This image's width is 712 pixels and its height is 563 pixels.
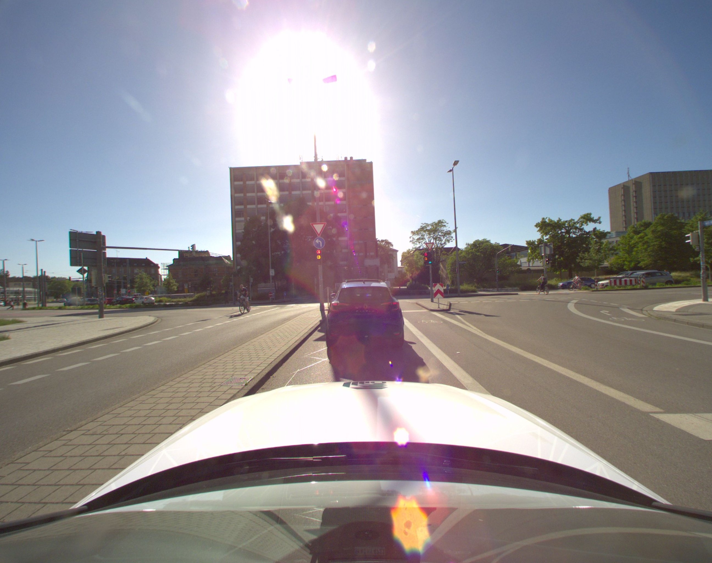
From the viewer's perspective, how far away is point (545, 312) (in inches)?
453

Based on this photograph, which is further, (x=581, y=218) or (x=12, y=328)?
(x=581, y=218)

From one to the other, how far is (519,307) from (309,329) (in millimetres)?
11050

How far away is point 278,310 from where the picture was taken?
16970mm

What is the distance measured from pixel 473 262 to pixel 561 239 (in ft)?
45.4

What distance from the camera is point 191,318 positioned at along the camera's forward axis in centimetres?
1527

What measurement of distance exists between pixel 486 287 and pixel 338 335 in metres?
43.4

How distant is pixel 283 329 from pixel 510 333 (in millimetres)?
6643

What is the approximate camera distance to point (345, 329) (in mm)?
5885

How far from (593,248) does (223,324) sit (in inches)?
1759

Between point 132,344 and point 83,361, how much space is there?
1.76 m

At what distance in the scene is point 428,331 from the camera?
8.04 meters

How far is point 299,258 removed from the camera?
5086 cm

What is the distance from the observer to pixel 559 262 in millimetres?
43341

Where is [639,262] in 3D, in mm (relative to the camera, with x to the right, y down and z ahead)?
(58360, -3518, 55791)

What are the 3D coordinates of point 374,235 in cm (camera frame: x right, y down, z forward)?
(399, -1313, 7998)

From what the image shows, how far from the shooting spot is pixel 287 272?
51.9 meters

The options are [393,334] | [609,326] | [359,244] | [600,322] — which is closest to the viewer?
[393,334]

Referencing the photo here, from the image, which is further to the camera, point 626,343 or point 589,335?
point 589,335

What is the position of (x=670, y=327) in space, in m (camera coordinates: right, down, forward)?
(8.94, 1.36, 7.69)

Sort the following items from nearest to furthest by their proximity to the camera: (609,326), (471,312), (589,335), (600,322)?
(589,335) → (609,326) → (600,322) → (471,312)

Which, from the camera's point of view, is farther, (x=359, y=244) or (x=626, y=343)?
(x=359, y=244)

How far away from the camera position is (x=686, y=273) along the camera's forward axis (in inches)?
1647
